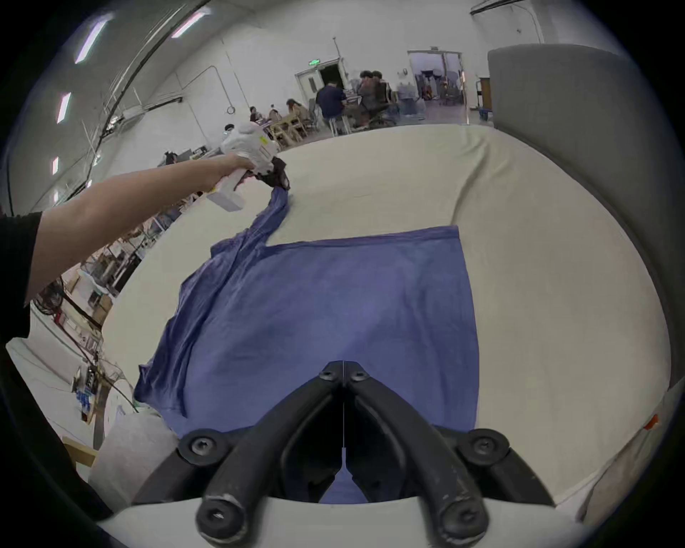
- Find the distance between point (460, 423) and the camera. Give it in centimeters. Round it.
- It's about 14 centimeters away.
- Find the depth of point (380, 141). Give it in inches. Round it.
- Approximately 31 inches.
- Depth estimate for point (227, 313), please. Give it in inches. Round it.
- Roughly 12 inches from the viewpoint.
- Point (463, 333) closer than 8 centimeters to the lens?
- No.
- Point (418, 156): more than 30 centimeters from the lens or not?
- Yes.
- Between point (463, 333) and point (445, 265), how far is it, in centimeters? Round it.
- The distance is about 10 centimeters.
